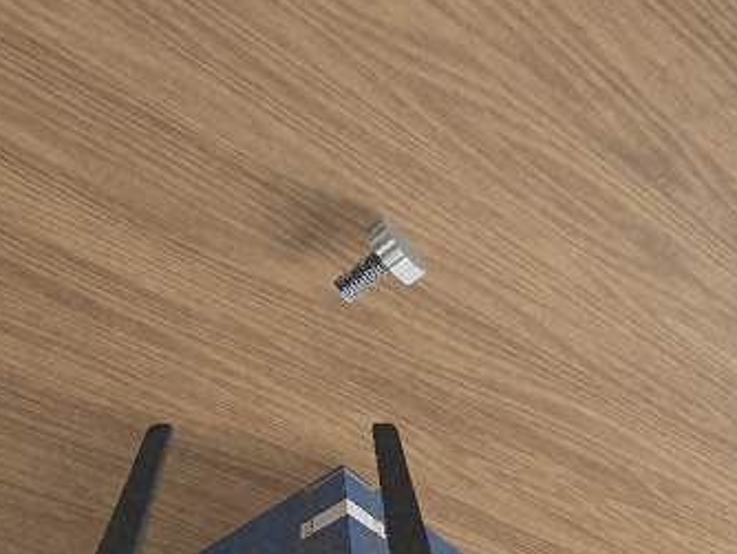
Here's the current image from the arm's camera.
1. what depth is the bolt at 380,265 at
Report lengths in millimetres.
233
2. Looking at this photo, what's the depth of the spot at 453,135 (millimetres)?
229
3. Seen from the camera, which is farther off, the spot at 281,16 or the spot at 647,155?
spot at 647,155
4. depth from camera for the spot at 239,453
Report lengths in millimetres.
306
5. The spot at 190,329 or the spot at 433,5, farther from camera?
spot at 190,329
6. How far is the bolt at 380,265 to the spot at 647,155 (millimetres)?
115
7. I'd like the distance from the camera to the spot at 638,67. Report lengths in millimetres.
226
